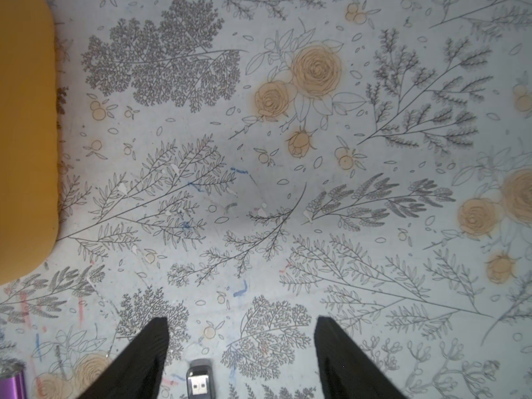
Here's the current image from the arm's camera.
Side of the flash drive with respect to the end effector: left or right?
left
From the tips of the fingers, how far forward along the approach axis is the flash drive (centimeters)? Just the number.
3.0
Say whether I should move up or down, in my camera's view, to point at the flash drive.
down
